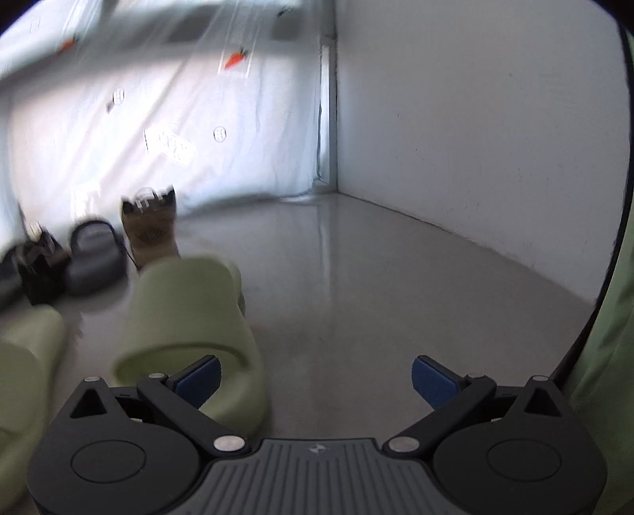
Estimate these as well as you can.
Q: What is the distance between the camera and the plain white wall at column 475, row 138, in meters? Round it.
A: 0.40 meters, roughly.
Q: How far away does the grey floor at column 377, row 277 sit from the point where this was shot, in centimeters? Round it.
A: I'd estimate 35 centimeters.
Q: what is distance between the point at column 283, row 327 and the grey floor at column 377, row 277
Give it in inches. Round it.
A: About 6 inches apart.
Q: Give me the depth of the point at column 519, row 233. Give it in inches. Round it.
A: Roughly 15 inches.
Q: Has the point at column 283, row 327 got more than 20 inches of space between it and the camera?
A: nope
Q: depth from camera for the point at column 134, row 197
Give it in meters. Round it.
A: The camera is 0.58 meters from the point at column 134, row 197.
